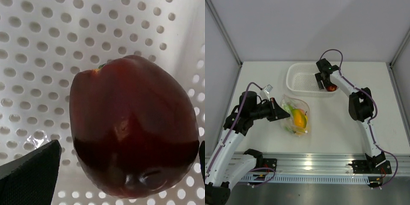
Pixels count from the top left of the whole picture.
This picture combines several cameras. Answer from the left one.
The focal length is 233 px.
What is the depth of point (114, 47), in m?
0.165
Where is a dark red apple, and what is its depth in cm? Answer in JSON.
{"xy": [130, 127], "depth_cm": 11.3}
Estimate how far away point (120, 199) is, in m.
0.189
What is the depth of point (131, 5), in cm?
15.7
